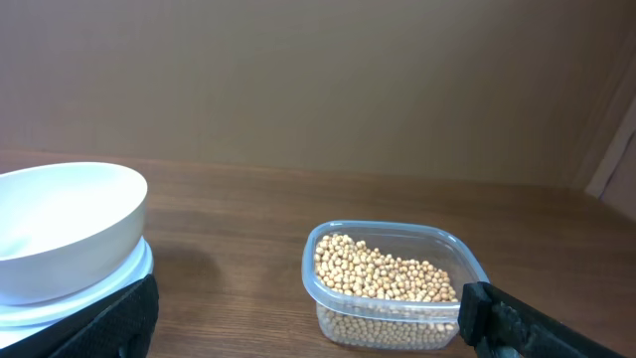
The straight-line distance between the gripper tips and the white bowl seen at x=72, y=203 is 0.374 meters.
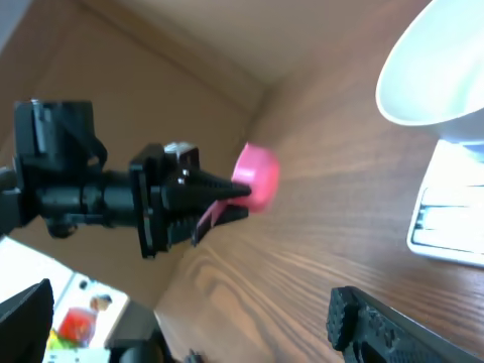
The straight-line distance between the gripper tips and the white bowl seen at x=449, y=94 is 0.330 meters.
